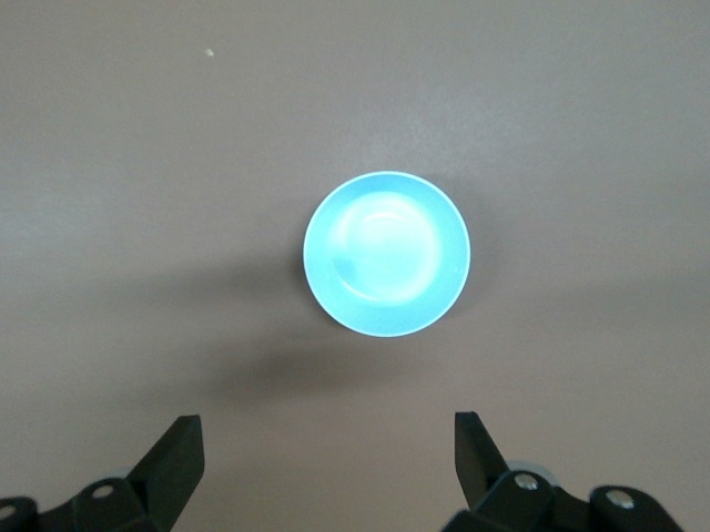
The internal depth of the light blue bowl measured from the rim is 15 mm.
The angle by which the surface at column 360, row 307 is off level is 28°.
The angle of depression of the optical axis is 81°.
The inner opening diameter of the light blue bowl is 120 mm.
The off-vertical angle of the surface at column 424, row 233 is 82°.
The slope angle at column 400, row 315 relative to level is 37°.
